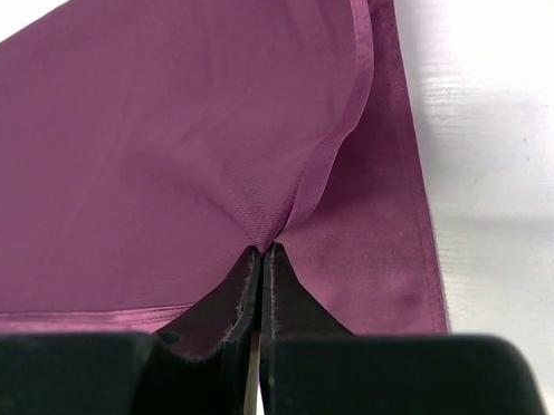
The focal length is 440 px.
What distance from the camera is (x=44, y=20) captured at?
0.309 metres

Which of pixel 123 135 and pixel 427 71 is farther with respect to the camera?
pixel 123 135

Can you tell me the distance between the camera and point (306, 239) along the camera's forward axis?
0.742ft

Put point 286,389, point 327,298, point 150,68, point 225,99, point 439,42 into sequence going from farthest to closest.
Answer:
point 150,68 > point 225,99 > point 327,298 > point 439,42 > point 286,389

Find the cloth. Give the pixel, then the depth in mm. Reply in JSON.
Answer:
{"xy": [145, 127], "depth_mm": 275}

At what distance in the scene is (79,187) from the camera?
12.01 inches

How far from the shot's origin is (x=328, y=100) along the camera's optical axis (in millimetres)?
217

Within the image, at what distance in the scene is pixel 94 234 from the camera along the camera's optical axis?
0.298 meters

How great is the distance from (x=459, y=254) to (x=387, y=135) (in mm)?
66

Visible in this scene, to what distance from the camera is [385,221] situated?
21.7 centimetres

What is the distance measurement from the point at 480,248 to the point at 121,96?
231 millimetres

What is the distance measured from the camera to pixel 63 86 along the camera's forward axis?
0.307 m

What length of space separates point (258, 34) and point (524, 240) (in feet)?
0.548

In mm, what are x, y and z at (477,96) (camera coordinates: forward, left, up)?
(190, -88, 49)

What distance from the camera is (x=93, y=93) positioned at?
0.973 ft

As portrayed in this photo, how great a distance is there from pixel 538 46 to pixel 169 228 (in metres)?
0.210

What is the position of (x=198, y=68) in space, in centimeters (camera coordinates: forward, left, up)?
(25.8, 4.6, 8.2)

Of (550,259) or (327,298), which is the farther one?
(327,298)
